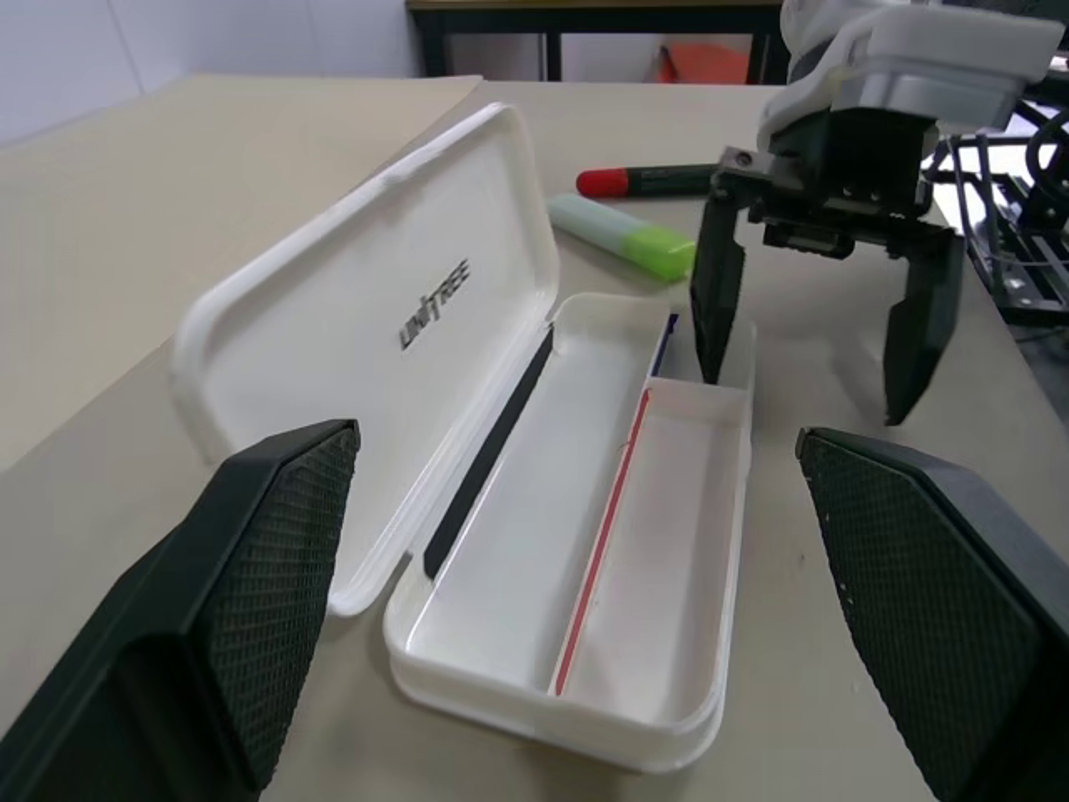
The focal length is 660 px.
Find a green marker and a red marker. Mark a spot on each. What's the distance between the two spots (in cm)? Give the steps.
Green marker: at (655, 249), depth ≈ 33.5 cm
Red marker: at (595, 187), depth ≈ 42.8 cm
Difference in the image plane ≈ 6.6 cm
Depth difference = 42.8 - 33.5 = 9.3 cm
Total distance = √(difference in the image plane² + depth difference²) = √(6.6² + 9.3²) = 11.4 cm
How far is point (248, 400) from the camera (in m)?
0.146
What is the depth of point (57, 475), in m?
0.251
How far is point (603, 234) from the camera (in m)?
0.363
